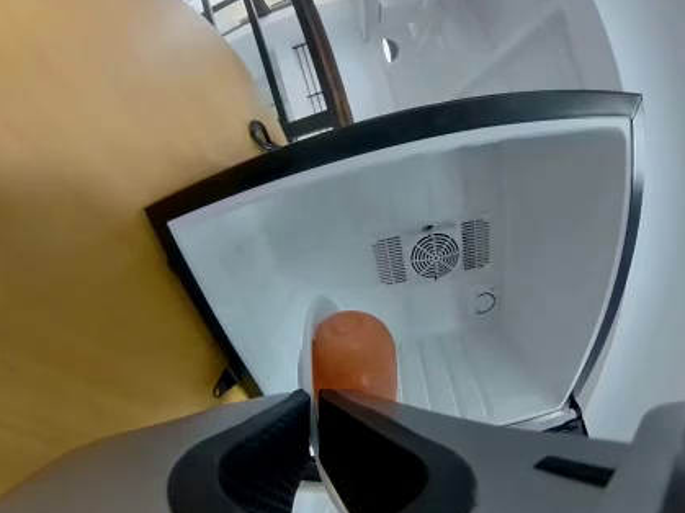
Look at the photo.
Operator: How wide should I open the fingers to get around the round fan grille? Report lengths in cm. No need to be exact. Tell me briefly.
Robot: Best guess: 8 centimeters.
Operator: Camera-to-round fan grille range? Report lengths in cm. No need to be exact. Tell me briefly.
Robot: Around 39 centimeters.
